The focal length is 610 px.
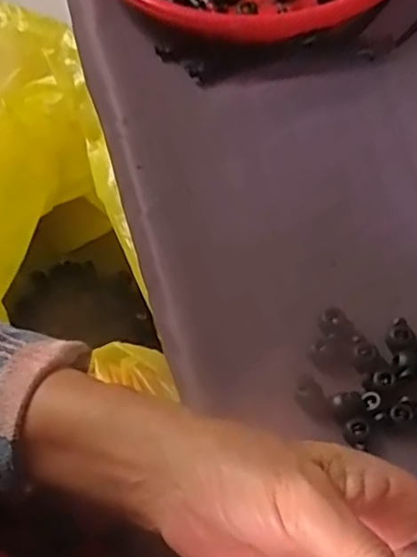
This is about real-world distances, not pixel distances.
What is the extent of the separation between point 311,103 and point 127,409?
271 mm

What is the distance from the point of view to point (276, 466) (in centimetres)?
20.9

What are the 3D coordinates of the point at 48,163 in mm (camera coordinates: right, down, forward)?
(-156, -103, 631)

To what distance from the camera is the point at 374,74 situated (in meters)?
0.463

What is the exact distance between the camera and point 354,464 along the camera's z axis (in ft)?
0.737

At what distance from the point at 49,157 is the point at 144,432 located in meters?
0.444

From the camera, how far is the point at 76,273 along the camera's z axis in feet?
2.674

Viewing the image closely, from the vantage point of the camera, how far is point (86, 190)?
27.16 inches

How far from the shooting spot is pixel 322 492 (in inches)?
7.85

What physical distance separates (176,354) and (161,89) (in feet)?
0.647

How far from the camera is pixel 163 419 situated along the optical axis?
0.244m

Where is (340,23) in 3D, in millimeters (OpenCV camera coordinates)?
(92, -169, 479)

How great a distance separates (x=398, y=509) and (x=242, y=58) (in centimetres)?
35.0

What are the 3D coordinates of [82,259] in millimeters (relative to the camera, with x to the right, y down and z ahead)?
(-161, -16, 802)

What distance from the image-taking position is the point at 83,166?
66.2cm

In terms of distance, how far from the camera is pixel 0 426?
0.268 m

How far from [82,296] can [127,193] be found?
430 millimetres
